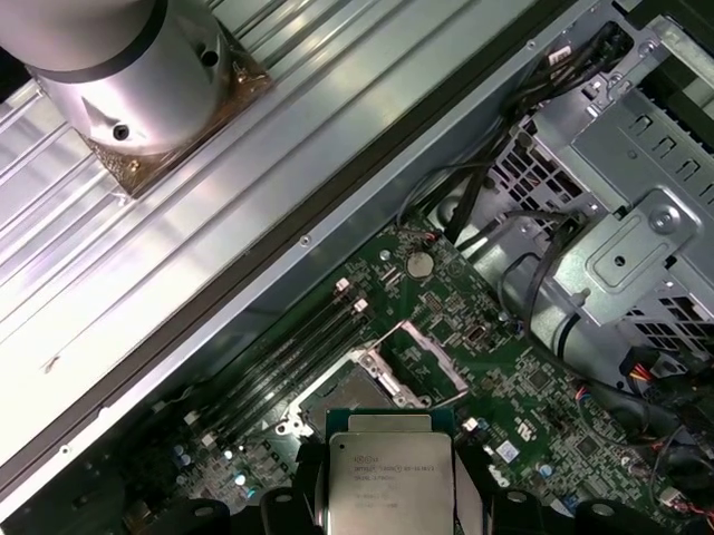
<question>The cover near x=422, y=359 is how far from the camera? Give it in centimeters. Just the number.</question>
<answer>33.3</answer>
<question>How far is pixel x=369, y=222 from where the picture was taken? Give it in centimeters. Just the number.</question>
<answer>29.9</answer>
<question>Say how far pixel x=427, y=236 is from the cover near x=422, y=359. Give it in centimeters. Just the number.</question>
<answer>9.4</answer>
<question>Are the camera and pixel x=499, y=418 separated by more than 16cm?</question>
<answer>Yep.</answer>
